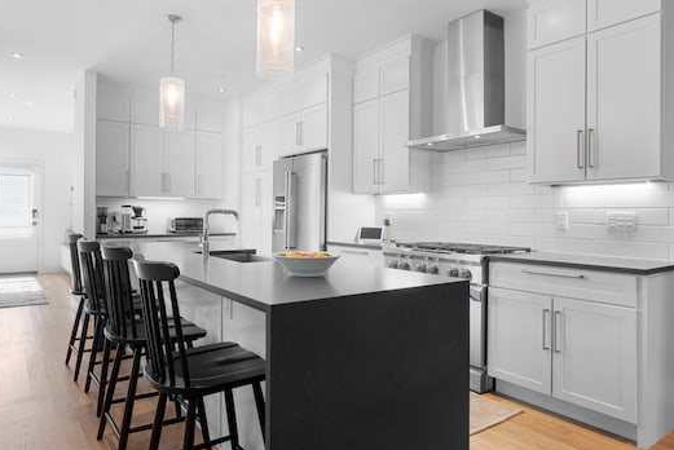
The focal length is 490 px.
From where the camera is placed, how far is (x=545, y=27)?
11.0 feet

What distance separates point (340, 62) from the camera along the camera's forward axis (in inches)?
193

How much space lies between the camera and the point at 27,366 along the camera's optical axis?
3.63m

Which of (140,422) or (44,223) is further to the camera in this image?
(44,223)

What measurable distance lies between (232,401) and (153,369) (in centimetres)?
46

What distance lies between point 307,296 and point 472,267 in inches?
78.5

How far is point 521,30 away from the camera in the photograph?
391 centimetres

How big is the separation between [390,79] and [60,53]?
3.32 meters

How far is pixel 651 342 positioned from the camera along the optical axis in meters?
2.66

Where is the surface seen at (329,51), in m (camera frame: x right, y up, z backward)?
(-0.08, 1.71, -4.76)

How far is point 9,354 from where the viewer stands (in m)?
3.89

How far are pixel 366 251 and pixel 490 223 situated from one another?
1061 mm

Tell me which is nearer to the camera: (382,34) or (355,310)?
(355,310)

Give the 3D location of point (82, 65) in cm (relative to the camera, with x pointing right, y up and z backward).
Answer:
(-278, 174, -516)

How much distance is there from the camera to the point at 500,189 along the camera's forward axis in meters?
4.05

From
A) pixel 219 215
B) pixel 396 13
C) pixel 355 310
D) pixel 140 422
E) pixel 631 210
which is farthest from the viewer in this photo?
pixel 219 215

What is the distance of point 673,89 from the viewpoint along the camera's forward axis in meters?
2.92

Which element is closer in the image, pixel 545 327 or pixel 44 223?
pixel 545 327

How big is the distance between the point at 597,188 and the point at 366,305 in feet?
8.15

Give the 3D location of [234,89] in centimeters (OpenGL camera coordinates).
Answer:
(-133, 176, -625)

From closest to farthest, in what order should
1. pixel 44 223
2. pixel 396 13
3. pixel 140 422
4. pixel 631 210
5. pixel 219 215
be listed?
pixel 140 422 → pixel 631 210 → pixel 396 13 → pixel 219 215 → pixel 44 223

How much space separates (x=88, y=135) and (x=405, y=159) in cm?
353

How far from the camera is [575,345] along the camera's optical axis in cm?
287
